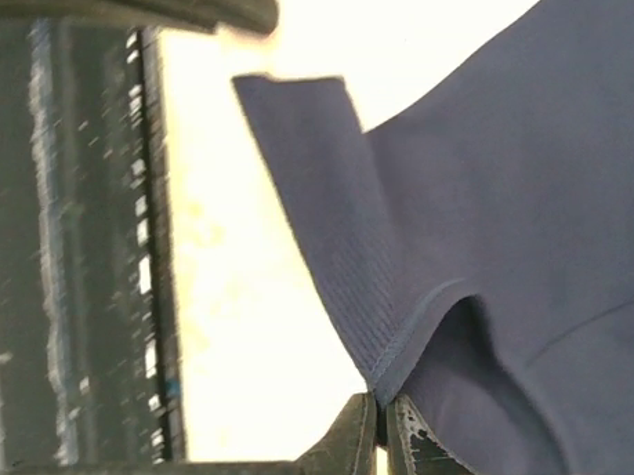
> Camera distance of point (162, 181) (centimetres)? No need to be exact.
~33 centimetres.
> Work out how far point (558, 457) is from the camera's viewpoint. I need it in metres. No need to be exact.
~0.24 metres.
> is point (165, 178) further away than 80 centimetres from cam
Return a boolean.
False
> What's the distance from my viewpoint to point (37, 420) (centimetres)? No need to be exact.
~37 centimetres.
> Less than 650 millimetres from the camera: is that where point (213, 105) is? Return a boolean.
True
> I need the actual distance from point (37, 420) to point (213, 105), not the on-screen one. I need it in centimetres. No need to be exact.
~21 centimetres.
